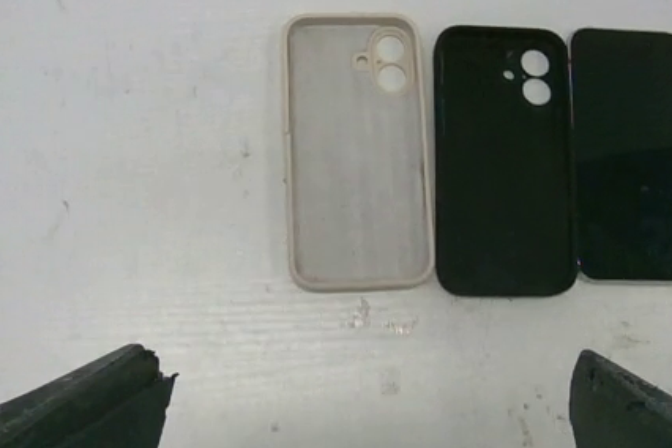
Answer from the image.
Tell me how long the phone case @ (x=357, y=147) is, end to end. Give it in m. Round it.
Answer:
0.16 m
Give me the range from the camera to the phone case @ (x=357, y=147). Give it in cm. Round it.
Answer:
37 cm
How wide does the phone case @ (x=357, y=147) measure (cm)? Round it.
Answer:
8 cm
